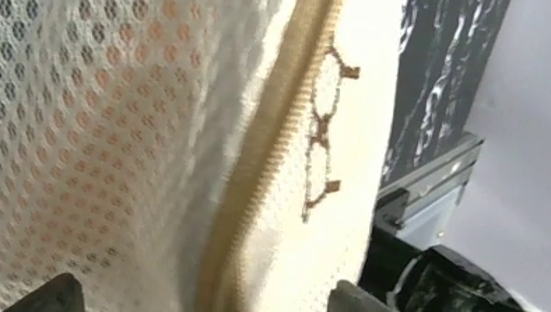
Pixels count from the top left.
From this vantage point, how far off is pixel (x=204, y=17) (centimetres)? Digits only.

11.3

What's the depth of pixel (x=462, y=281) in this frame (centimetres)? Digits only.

47.0

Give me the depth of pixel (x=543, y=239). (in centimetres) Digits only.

73.2

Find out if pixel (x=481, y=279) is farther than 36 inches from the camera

nope

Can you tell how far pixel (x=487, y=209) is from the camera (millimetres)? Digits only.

765

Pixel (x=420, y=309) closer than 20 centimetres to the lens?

nope

